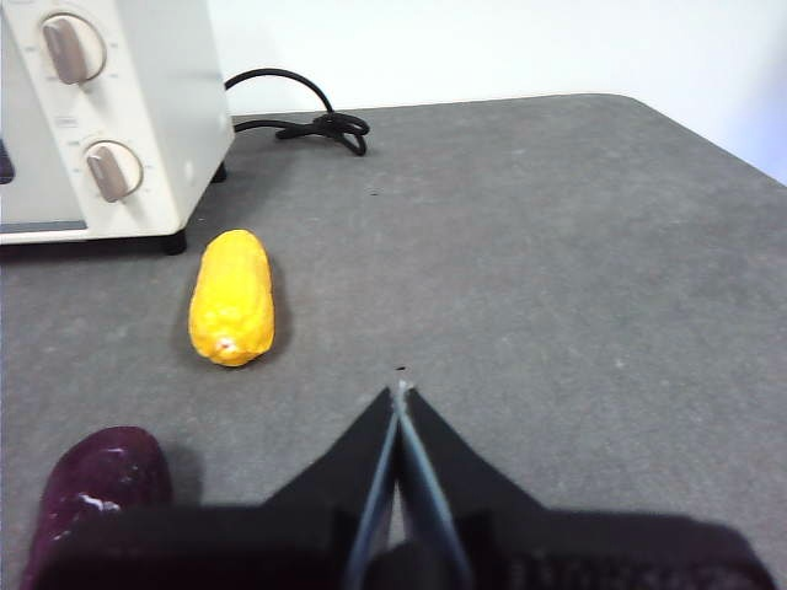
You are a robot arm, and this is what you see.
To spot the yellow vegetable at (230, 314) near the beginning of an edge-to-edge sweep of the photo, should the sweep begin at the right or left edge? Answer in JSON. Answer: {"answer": "left"}
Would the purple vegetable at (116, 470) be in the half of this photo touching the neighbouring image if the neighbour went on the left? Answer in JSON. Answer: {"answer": "yes"}
